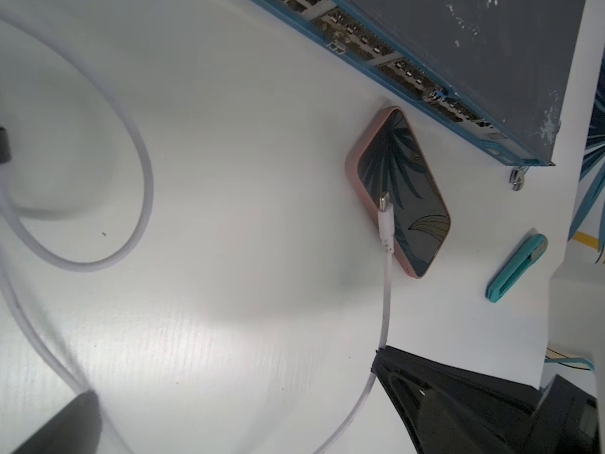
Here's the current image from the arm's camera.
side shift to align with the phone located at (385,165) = Right by 105 millimetres.
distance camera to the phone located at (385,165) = 273 millimetres.
